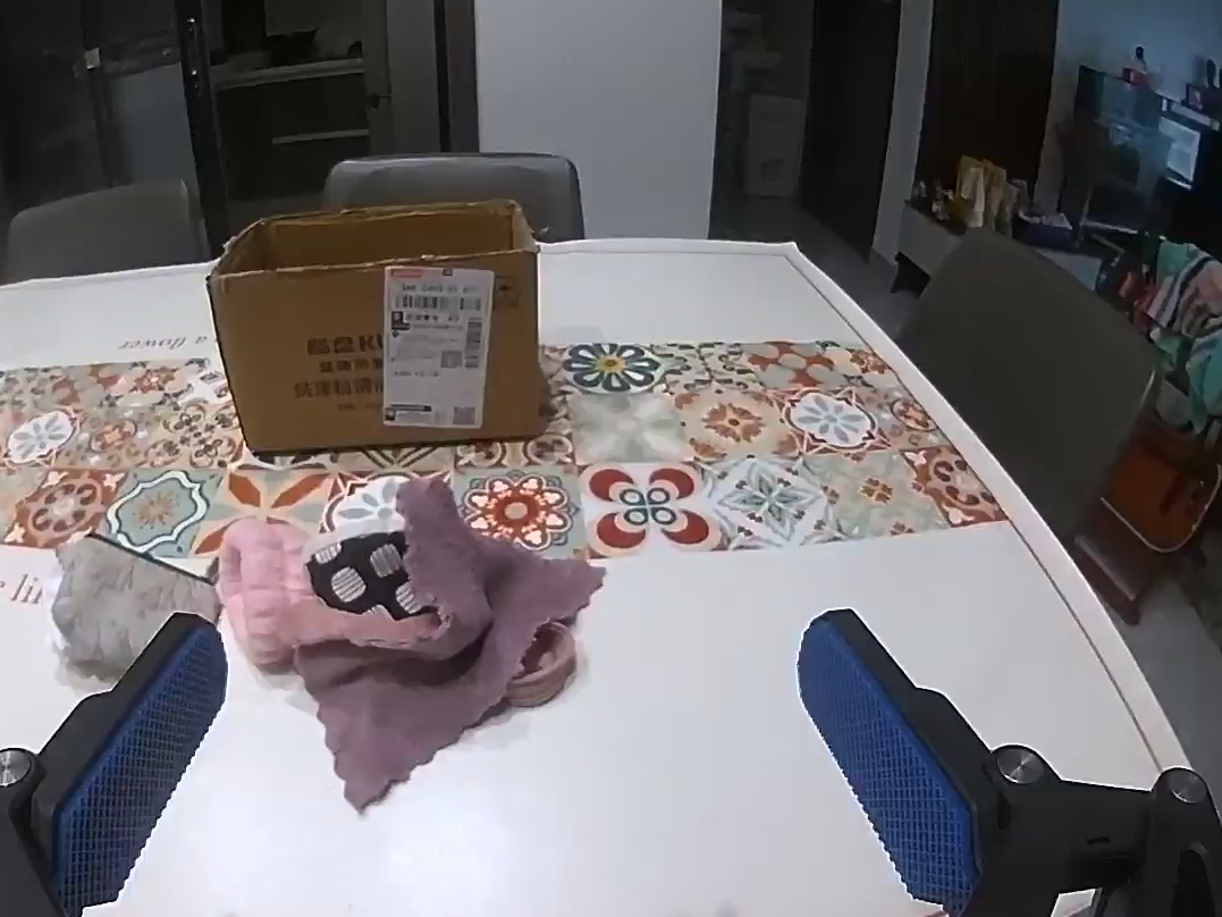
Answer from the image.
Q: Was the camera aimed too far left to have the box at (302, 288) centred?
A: no
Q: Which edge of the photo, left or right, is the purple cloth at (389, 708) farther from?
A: right
